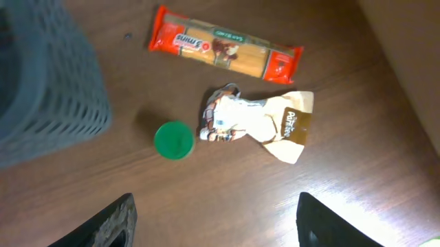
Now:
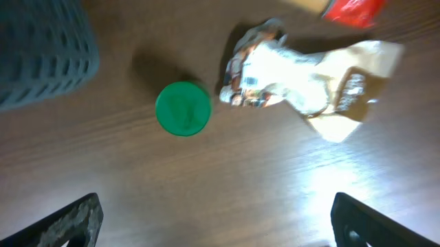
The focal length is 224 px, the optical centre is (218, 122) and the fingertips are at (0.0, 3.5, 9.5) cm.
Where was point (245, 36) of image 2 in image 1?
[213, 94]
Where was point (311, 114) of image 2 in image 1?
[266, 141]
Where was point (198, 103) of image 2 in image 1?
[184, 135]
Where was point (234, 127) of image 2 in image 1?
[212, 158]
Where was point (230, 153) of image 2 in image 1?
[212, 180]
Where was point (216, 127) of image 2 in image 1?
[198, 160]
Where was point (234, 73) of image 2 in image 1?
[208, 118]
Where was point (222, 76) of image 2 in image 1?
[200, 122]
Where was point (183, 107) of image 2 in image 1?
[174, 138]
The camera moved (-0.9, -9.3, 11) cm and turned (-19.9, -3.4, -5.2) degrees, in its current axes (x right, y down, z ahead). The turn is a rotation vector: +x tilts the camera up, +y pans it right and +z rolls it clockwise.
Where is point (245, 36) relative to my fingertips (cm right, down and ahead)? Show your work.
Same point in image 1: (213, 94)
Lens distortion: small
With the camera's turn undone = (213, 94) rotated by (19.9, 3.4, 5.2) degrees = (233, 8)
Parallax in y = 8 - 36 = -28 px
Pixels from centre = 8 - 122 = -114 px
Depth = (focal length * move down - pixels from centre * move ahead) / parallax = (224 * (-9.3) - (-114) * 11) / (-28) = (-2083.2 - (-1254)) / (-28) = -829.2 / (-28) = 29.6 cm
Right of the camera ~ 3.7 cm
Down from the camera ~ -11.5 cm
From the fingertips = (right, down, depth) - fingertips = (3.7, -11.5, 29.6) - (0.0, 3.5, 9.5) = (3.7, -15.0, 20.1) cm
Would closing now pinch that exact spot? no
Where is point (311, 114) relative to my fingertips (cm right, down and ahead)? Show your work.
Same point in image 1: (266, 141)
Lens distortion: small
With the camera's turn undone = (266, 141) rotated by (19.9, 3.4, 5.2) degrees = (283, 67)
Parallax in y = 67 - 114 = -47 px
Pixels from centre = 67 - 122 = -55 px
Depth = (focal length * move down - pixels from centre * move ahead) / parallax = (224 * (-9.3) - (-55) * 11) / (-47) = (-2083.2 - (-605)) / (-47) = -1478.2 / (-47) = 31.5 cm
Right of the camera = (x - centre x) * depth / focal length = (311 - 218) * 31.5 / 224 = 13.1 cm
Down from the camera = (y - centre y) * depth / focal length = (114 - 122) * 31.5 / 224 = -1.1 cm
From the fingertips = (right, down, depth) - fingertips = (13.1, -1.1, 31.5) - (0.0, 3.5, 9.5) = (13.1, -4.6, 22.0) cm
Would closing now pinch that exact spot? no
